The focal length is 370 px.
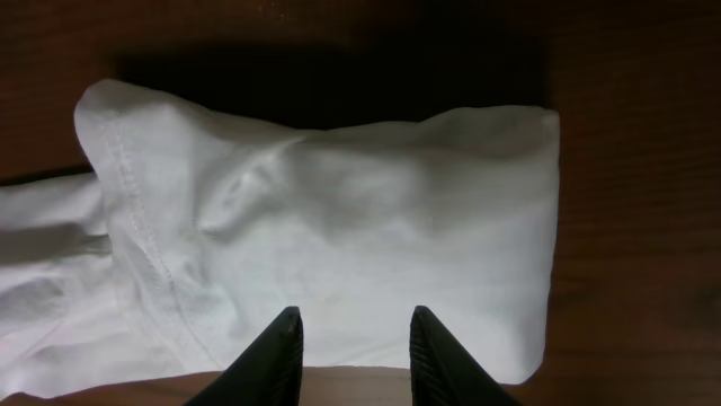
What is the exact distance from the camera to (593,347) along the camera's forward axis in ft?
0.669

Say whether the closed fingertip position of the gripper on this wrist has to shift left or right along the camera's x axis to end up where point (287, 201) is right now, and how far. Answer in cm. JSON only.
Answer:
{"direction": "left", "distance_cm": 2.6}

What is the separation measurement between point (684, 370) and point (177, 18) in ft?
1.031

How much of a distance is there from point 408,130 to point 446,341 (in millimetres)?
88

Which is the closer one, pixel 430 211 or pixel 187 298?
pixel 430 211

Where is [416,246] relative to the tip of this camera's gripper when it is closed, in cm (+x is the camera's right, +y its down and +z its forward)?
(2.3, -1.8, 4.5)

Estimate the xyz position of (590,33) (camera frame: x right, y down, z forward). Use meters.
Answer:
(0.086, -0.062, 0.133)

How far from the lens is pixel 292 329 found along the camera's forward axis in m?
0.080

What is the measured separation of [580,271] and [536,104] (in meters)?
0.091

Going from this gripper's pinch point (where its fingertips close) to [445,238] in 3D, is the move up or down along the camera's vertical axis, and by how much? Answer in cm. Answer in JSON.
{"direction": "up", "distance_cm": 2.1}

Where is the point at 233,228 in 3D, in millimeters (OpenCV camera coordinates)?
(-49, 11, 144)

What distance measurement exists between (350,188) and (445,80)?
5.7 cm

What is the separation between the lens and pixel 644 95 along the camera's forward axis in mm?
142

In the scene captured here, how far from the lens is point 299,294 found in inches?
6.11

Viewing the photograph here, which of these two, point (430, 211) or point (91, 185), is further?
point (91, 185)

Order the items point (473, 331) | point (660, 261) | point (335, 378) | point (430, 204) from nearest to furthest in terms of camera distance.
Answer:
point (430, 204), point (473, 331), point (660, 261), point (335, 378)

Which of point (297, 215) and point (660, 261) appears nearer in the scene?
point (297, 215)

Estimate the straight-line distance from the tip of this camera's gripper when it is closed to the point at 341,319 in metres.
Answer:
0.069

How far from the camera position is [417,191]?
0.431ft

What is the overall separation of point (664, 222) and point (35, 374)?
0.345 meters

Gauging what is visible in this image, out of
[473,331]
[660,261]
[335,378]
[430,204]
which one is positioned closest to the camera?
[430,204]

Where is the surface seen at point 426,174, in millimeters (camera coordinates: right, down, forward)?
(25, -10, 130)

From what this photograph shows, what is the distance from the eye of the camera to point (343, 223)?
13.9 cm

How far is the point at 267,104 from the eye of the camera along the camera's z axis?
15.0cm

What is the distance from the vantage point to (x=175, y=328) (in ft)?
0.563

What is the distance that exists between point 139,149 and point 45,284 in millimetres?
99

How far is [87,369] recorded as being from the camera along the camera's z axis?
0.208m
